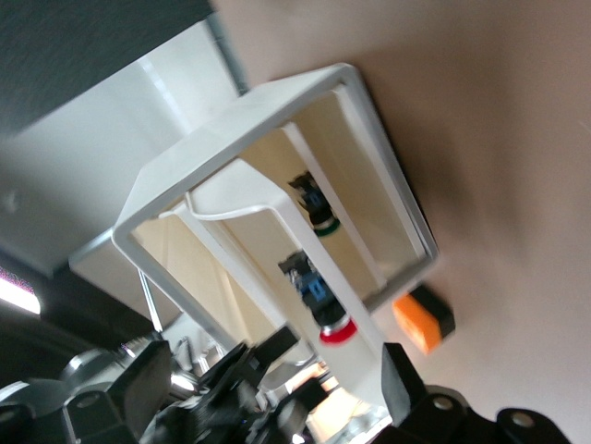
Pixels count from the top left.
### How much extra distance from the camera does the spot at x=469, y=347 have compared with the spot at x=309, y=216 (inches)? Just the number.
6

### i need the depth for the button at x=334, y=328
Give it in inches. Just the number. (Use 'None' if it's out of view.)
12

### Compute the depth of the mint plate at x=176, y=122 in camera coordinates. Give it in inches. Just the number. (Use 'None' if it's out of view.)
None

